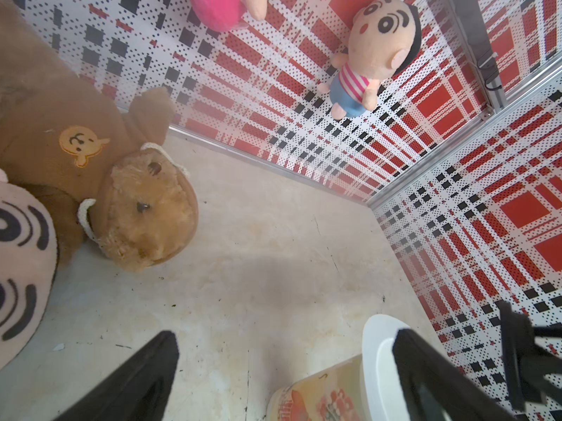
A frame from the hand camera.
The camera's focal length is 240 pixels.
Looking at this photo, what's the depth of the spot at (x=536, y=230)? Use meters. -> It's about 0.602 m away.
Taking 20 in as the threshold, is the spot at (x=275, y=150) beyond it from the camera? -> yes
